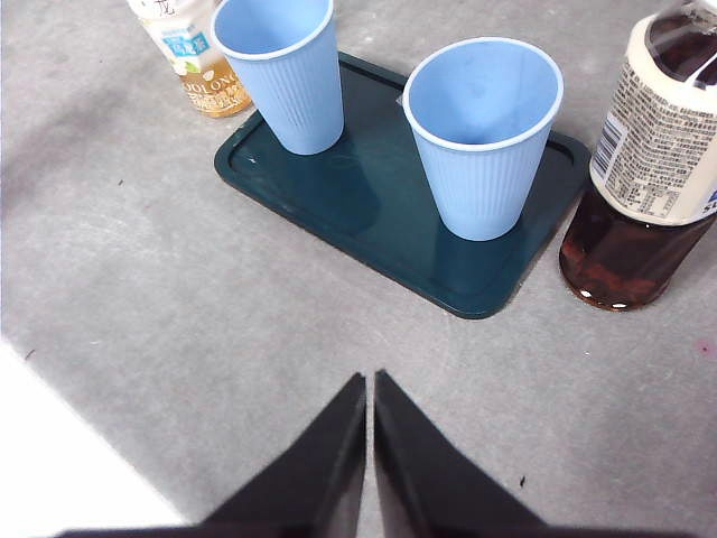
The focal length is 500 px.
1. Length of the straight line joining the tray @ (x=370, y=213) and the surface at (x=426, y=254)? A rough figure will do.
6 cm
2. Tell which is farther away: the surface at (x=559, y=79) or the tray @ (x=370, y=213).
the tray @ (x=370, y=213)
3. What's the range from the camera to the surface at (x=217, y=38)? A rough figure will do.
33 cm
4. Please report the distance between the lens and the surface at (x=426, y=254). A rough figure will do.
35 cm
5. Give me the depth of the surface at (x=641, y=362). A rough figure will do.
30 cm
6. The surface at (x=629, y=219) and the surface at (x=487, y=493): distance? A rough figure will do.
20 cm
7. Check which of the surface at (x=57, y=353) and the surface at (x=629, y=219) is farther from the camera.
the surface at (x=57, y=353)
